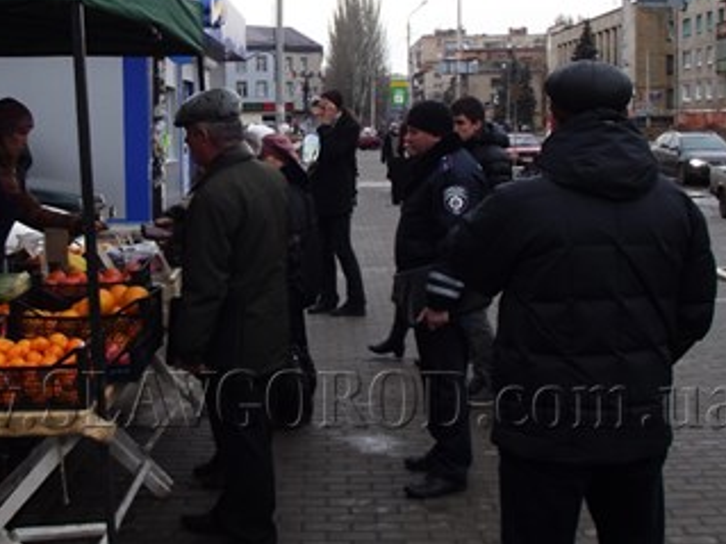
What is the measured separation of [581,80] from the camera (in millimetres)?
2946

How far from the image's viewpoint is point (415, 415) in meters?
6.69

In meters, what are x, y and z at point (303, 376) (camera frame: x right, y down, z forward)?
(-0.37, 0.64, 6.40)

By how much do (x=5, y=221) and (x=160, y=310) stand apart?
1.53 metres

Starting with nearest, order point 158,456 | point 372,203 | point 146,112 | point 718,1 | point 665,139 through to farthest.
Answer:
point 158,456, point 146,112, point 372,203, point 665,139, point 718,1

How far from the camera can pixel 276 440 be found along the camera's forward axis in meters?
6.13

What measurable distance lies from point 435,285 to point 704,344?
5.62m

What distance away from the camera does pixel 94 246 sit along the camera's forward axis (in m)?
3.65

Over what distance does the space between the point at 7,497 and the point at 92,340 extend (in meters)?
0.72

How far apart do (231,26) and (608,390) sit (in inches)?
921

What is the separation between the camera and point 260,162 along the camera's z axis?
163 inches

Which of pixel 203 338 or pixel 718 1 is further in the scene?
pixel 718 1

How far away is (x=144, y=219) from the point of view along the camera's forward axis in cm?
1735

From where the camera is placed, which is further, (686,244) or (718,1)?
(718,1)

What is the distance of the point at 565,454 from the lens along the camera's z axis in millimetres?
2894

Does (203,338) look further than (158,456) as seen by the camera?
No

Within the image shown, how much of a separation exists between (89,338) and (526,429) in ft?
5.87

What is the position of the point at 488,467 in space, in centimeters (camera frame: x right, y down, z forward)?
(66, 103, 563)

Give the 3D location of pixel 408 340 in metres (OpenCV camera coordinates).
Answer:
(0.39, 0.58, 9.09)

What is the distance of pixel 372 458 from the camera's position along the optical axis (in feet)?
19.0

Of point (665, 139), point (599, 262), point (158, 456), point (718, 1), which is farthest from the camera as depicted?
point (718, 1)

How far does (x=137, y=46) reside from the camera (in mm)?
6182

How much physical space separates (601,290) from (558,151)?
15.7 inches
